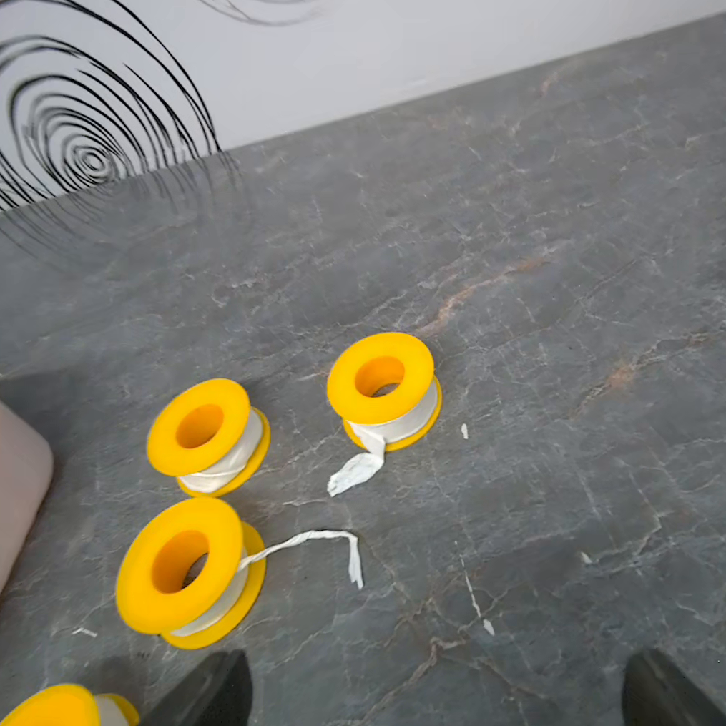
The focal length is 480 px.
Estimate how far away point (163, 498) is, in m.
0.268
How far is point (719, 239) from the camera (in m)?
0.287
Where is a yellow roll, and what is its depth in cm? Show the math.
Location: (193, 612)
Edges: (131, 545), (256, 598)
Size in the image = √((256 - 131)² + (598 - 545)²) = 136 px
Real size ≈ 6.2 cm
Distance = focal length × real size / size in the image = 480 × 6.2 / 136 = 21.9 cm
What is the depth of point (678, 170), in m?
0.331
